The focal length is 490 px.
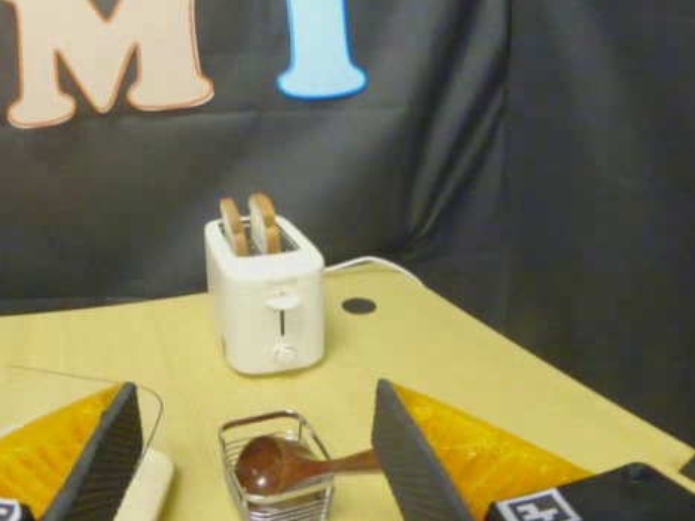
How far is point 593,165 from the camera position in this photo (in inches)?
33.84

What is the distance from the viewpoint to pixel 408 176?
915mm

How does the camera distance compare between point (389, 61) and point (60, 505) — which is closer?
point (60, 505)

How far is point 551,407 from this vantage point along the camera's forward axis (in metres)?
0.525

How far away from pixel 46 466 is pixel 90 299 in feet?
2.645

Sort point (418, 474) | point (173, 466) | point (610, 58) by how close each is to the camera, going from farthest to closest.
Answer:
point (610, 58), point (173, 466), point (418, 474)

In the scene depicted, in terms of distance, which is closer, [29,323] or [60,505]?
[60,505]

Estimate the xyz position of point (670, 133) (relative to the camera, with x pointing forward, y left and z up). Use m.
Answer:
(0.722, -0.627, 0.238)

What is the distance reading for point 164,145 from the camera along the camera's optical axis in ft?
2.431

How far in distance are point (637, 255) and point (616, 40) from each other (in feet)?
1.555

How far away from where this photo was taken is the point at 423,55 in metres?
0.838

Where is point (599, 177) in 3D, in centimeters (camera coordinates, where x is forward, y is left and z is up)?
(85.5, -51.6, 16.7)

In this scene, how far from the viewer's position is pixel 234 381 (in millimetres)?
563

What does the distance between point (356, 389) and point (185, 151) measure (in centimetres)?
52.5

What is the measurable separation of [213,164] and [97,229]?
0.247 m

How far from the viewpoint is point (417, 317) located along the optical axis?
732mm

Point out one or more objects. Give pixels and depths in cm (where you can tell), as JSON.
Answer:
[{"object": "white rice container", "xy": [139, 505], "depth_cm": 32.8}, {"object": "white toaster", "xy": [267, 296], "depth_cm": 52.9}, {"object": "wire chopstick holder", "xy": [280, 514]}]

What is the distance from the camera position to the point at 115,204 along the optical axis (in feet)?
2.435
